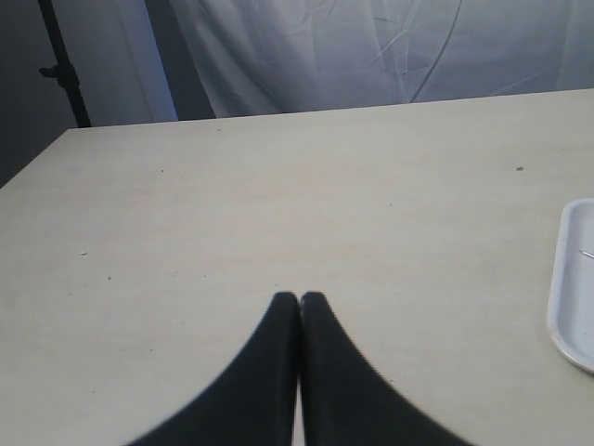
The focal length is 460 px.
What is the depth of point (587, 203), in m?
0.415
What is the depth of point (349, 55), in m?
0.779
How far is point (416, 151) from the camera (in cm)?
54.0
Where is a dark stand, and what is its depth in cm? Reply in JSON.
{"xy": [58, 60], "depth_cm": 74.3}
